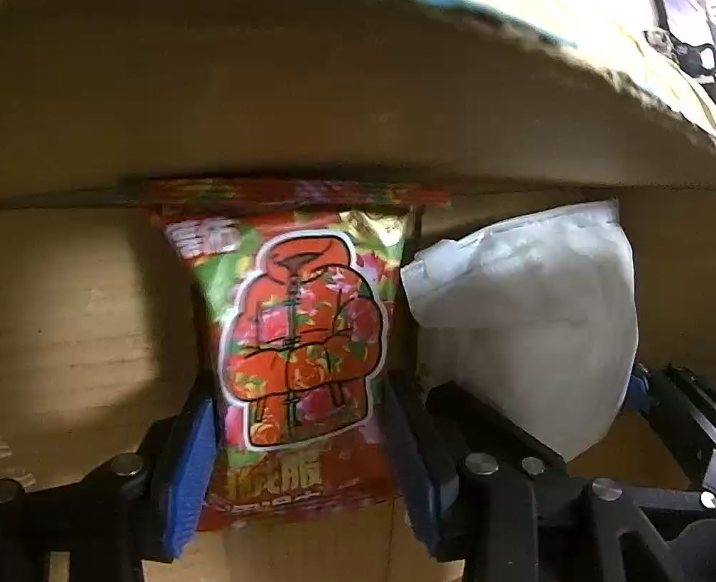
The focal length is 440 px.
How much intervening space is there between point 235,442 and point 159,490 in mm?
40

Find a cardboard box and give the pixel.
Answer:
(226, 89)

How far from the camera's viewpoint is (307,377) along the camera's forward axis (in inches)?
4.44

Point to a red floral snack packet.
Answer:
[297,345]

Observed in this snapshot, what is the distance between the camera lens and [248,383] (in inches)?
4.21

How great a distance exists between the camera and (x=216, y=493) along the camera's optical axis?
108 mm

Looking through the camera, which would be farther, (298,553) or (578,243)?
(298,553)

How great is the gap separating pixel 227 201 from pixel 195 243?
13 millimetres

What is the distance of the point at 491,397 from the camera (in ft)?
0.418

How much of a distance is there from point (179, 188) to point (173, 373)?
7.2 cm

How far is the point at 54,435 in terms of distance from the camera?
11.9cm

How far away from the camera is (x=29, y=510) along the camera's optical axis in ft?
0.181

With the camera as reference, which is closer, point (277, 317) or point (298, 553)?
point (277, 317)

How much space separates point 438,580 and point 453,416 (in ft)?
0.603

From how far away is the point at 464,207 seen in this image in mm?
156

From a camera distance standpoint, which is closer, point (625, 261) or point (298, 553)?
point (625, 261)

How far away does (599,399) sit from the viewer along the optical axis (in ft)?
0.453

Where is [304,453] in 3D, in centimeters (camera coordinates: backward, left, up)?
(-11.6, 1.4, -4.6)

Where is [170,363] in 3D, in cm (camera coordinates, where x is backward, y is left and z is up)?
(-13.5, 6.2, -2.5)
